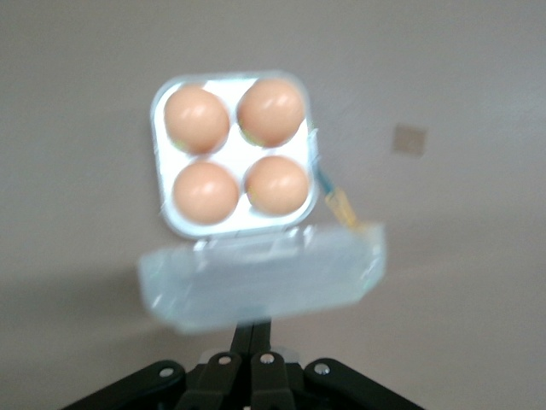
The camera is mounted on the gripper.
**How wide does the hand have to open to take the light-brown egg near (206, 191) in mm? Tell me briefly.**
I'd say 40 mm.

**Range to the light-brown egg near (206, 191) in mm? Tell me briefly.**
192 mm, roughly.

